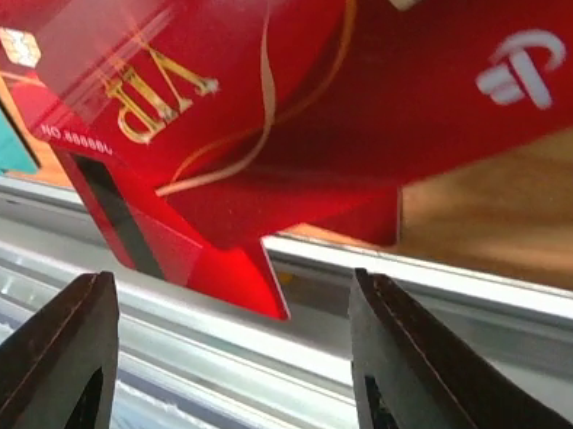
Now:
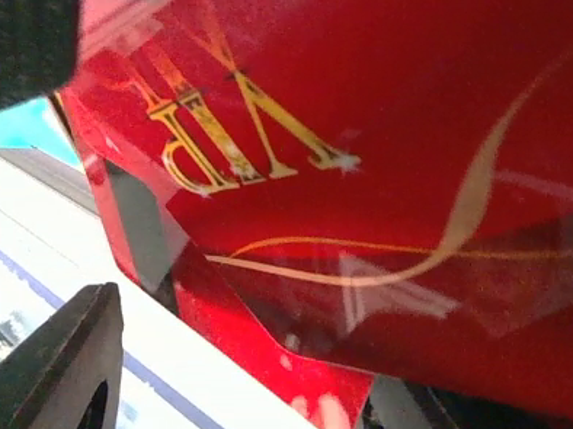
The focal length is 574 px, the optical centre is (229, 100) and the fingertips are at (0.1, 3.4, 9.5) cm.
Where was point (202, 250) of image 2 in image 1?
[153, 187]
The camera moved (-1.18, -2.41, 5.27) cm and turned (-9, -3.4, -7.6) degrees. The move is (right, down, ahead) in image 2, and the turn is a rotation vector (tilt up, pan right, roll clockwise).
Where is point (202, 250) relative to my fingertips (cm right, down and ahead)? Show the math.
Same point in image 1: (153, 187)
Lens distortion: small
With the camera's turn undone = (153, 187) rotated by (9, 3.4, 7.6) degrees = (183, 88)
Shift in y = 88 - 250 = -162 px
Pixels from centre = 88 - 100 = -12 px
Depth = (focal length × move down - pixels from centre × move ahead) / shift = (574 × (-2.41) - (-12) × 5.27) / (-162) = (-1383.34 - (-63.24)) / (-162) = -1320.1 / (-162) = 8.1 cm
Right of the camera = (x - centre x) × depth / focal length = (202 - 229) × 8.1 / 574 = -0.4 cm
Down from the camera = (y - centre y) × depth / focal length = (250 - 100) × 8.1 / 574 = 2.1 cm
From the fingertips = (right, down, depth) - fingertips = (-0.4, 2.1, 8.1) - (0.1, 3.4, 9.5) = (-0.5, -1.3, -1.4) cm
Between the fingers? maybe
